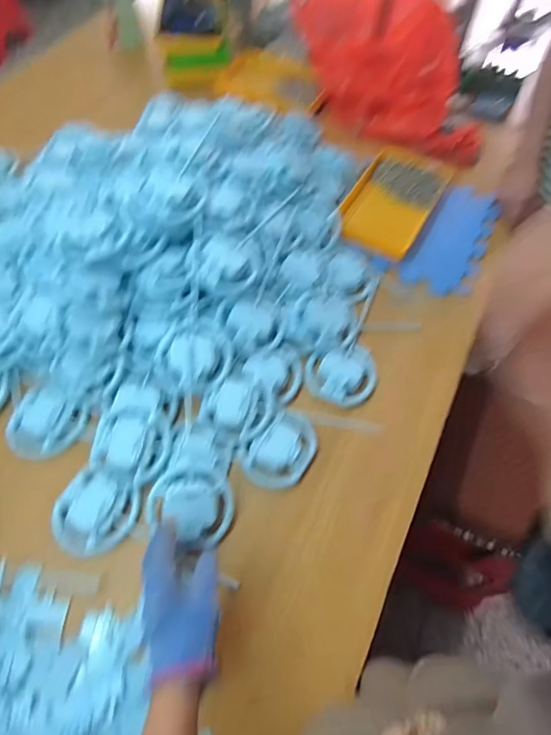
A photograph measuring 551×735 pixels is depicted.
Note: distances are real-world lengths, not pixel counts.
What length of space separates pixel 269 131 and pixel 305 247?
12.04 inches

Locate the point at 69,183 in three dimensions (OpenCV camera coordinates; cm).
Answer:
(-35.5, -31.9, 74.8)

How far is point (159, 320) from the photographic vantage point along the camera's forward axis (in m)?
0.641

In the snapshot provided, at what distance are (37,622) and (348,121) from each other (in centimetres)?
109.0

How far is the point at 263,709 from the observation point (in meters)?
0.475

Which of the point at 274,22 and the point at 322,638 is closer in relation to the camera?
the point at 322,638

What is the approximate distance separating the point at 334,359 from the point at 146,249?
326 mm

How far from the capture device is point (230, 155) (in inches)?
28.32

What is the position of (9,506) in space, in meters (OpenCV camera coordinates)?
(-0.340, 0.177, 0.571)

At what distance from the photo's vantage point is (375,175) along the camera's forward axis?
89.7 centimetres

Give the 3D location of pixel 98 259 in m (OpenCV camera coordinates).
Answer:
(-0.247, -0.152, 0.609)

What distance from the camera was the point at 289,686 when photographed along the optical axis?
488 mm

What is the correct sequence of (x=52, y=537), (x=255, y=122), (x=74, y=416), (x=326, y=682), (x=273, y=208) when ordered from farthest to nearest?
1. (x=255, y=122)
2. (x=273, y=208)
3. (x=74, y=416)
4. (x=52, y=537)
5. (x=326, y=682)

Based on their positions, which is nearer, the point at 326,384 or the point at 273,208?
the point at 326,384

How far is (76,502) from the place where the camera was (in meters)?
0.559

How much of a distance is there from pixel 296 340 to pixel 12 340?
0.419 m

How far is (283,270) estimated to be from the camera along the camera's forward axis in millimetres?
705

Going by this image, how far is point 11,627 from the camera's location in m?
0.507

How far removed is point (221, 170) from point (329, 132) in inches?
18.18

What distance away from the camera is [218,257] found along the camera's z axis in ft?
2.065

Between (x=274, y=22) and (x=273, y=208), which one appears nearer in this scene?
(x=273, y=208)

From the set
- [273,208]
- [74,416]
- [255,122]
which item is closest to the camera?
[74,416]

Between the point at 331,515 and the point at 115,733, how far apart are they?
1.052 ft
